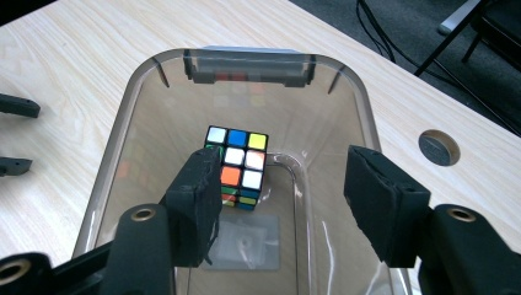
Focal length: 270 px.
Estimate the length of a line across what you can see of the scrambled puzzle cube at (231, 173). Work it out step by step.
Real span: about 7.3 cm
Edge pixels: (226, 205), (238, 131)
Span in pixels = sqrt((238 - 226)^2 + (205 - 131)^2) = 75 px
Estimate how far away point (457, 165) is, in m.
0.310
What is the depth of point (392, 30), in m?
1.365
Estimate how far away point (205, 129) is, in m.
0.267
